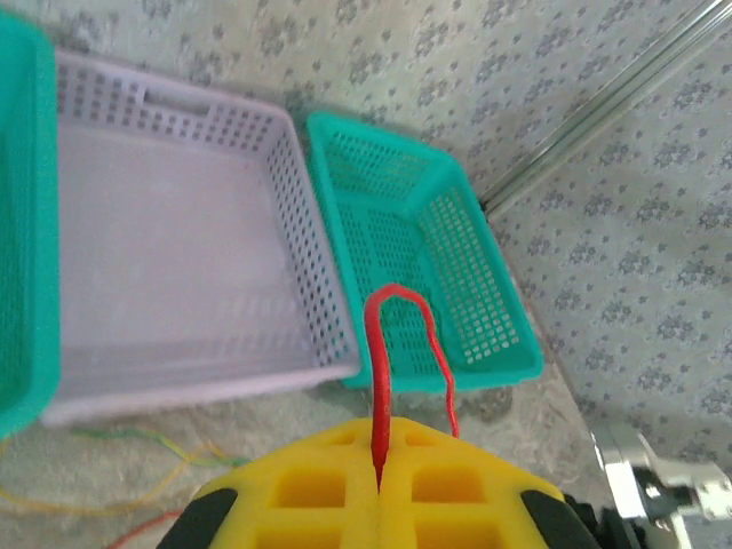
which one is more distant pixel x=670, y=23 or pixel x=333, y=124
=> pixel x=670, y=23
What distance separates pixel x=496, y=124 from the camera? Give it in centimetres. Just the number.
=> 72.0
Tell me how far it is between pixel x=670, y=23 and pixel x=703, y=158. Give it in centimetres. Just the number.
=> 20.0
